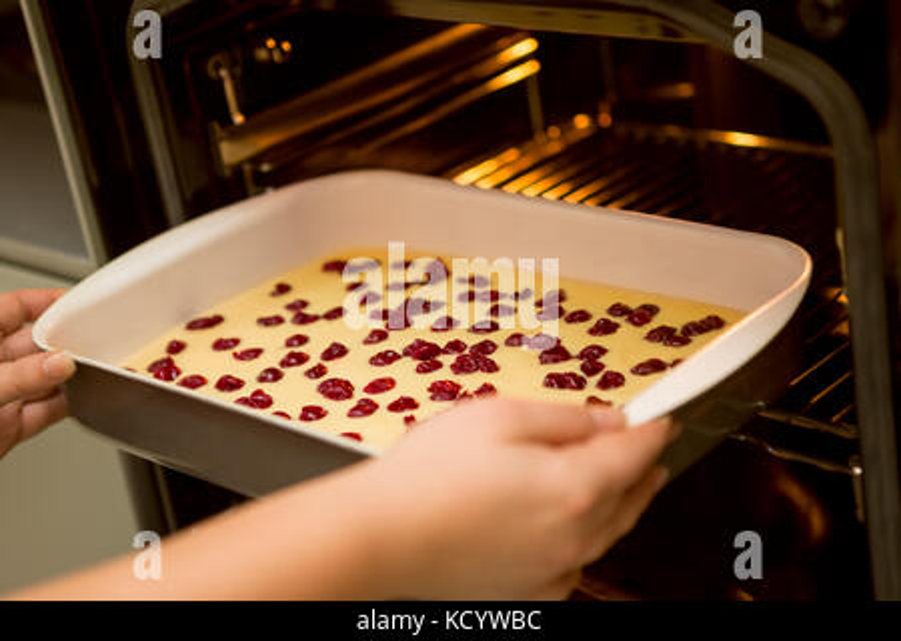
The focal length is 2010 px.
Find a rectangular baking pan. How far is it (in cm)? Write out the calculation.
Pixel: (437, 231)
Opposite edges: (35, 339), (809, 273)
Size in the image = sqrt((809 - 35)^2 + (339 - 273)^2) = 777 px
Actual size: about 38.0 cm
Distance from the camera = focal length * actual size / size in the image = 2010 * 38.0 / 777 = 98.3 cm
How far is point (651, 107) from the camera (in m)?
1.210
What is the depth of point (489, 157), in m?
1.182
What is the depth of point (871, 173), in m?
0.779
